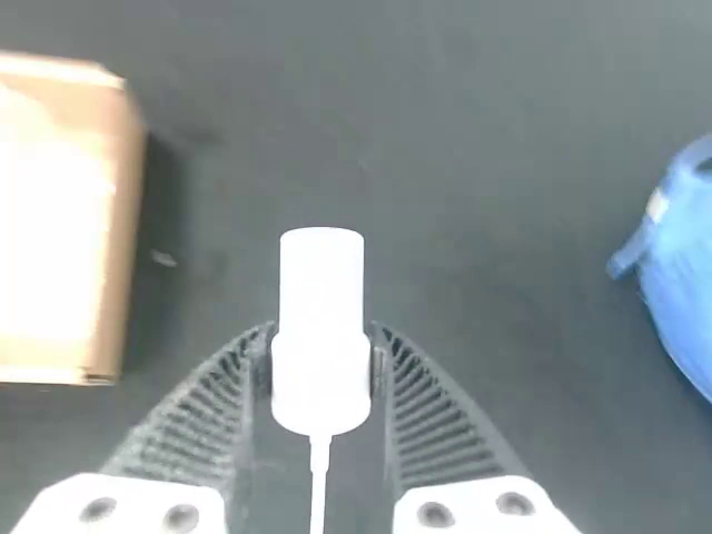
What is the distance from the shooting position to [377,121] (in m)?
0.329

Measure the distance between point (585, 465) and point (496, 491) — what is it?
0.850 ft

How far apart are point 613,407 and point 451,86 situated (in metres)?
0.228

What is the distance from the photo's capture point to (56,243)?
0.284 metres

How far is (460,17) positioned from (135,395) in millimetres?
321

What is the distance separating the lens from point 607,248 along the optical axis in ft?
1.072

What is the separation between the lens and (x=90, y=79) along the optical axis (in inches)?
9.84

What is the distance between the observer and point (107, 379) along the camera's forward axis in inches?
10.03

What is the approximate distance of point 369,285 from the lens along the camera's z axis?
30.4 cm

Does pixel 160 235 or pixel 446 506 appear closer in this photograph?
pixel 446 506

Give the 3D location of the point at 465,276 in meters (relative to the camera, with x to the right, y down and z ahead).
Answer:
(0.072, 0.009, 0.312)

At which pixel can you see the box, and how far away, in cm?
[61,211], 28.8 cm

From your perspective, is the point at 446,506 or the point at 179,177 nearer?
the point at 446,506

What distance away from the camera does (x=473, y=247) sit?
1.040 feet

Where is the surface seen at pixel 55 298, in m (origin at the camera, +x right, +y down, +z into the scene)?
(-0.162, 0.020, 0.278)

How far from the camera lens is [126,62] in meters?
0.317

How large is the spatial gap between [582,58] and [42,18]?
0.360 metres

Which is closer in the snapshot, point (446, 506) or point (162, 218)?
point (446, 506)
